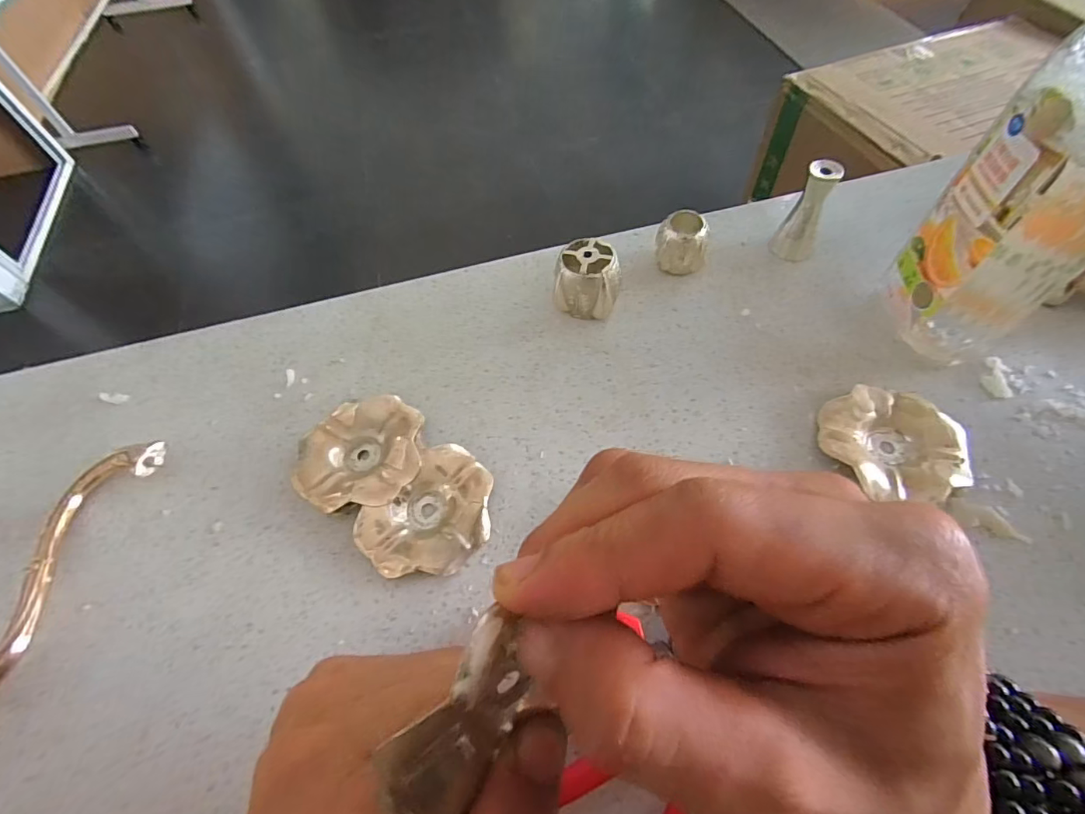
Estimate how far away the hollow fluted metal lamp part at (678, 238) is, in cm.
31.0
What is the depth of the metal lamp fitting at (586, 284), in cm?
29.6
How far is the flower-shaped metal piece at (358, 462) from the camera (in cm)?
25.9
